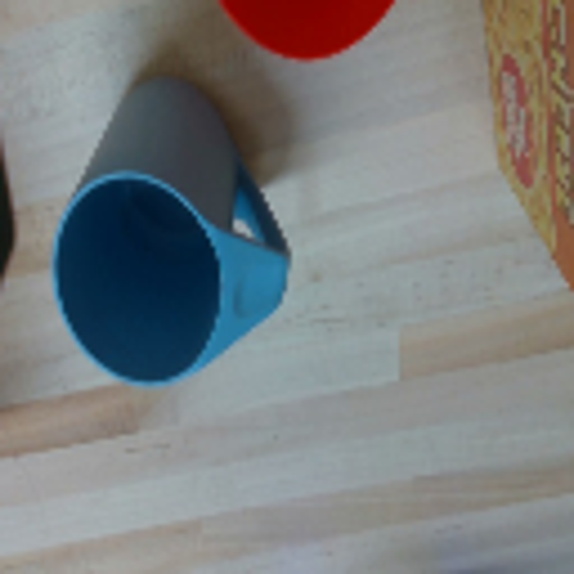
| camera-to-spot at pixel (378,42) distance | 29.2 centimetres |
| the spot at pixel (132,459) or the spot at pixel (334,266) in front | The spot at pixel (334,266) |
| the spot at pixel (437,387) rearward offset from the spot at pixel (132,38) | 9.3 centimetres |
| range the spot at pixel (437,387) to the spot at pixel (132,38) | 25.3 centimetres |
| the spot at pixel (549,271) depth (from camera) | 34.7 centimetres |
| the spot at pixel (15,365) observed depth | 36.8 centimetres |
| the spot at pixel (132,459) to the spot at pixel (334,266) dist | 18.4 centimetres |
